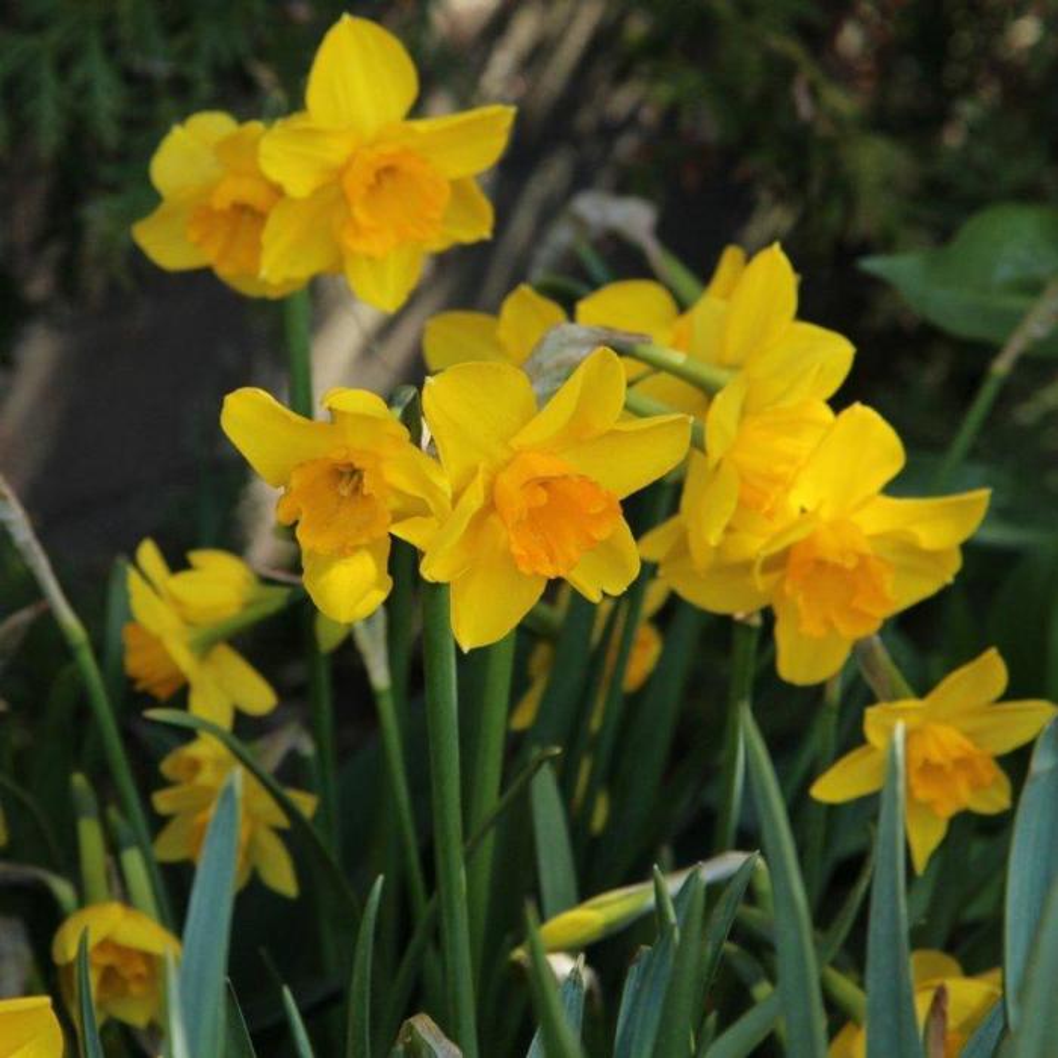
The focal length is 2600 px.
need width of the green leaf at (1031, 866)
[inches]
0.4 inches
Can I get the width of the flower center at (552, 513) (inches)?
0.9 inches
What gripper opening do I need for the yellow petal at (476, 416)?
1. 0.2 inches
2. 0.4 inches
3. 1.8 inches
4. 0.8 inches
4
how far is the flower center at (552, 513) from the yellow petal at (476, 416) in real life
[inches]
1.0 inches
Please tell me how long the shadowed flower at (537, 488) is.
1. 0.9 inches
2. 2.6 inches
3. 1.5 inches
2
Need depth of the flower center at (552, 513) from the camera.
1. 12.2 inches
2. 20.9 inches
2
